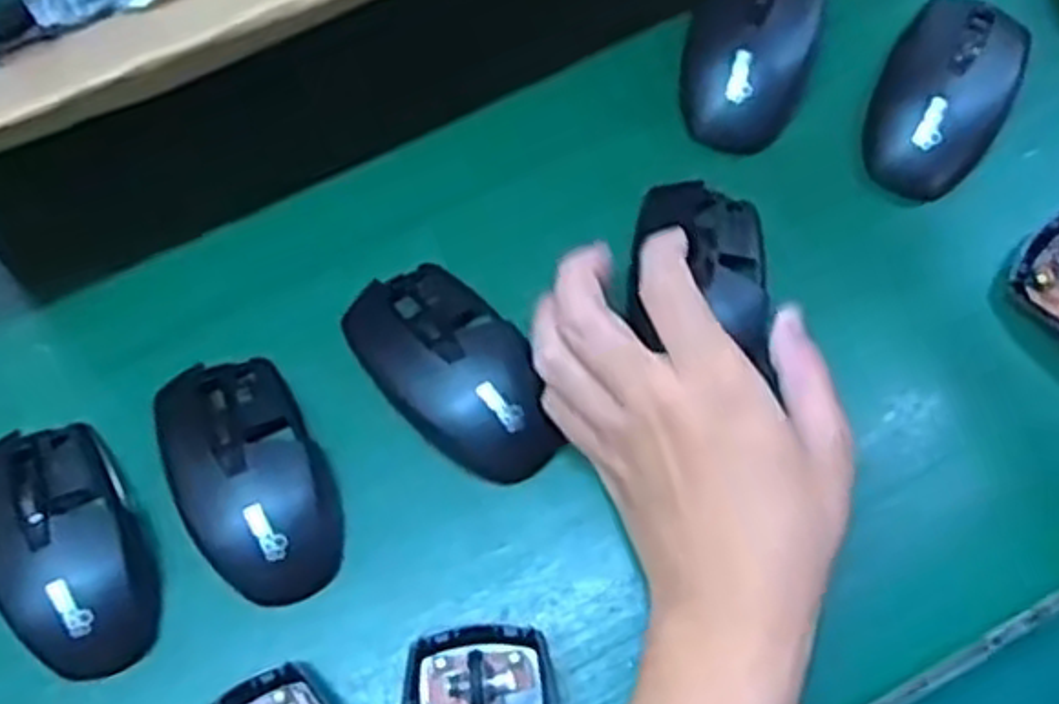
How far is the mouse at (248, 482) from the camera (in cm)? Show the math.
Opposite edges: (193, 366), (310, 597)
Actual size ≈ 10.4 cm
Apparent size = √((310 - 193)² + (597 - 366)²) = 259 px
Focal length ≈ 1100 px
Depth = focal length × actual size / apparent size = 1100 × 10.4 / 259 = 44.2 cm
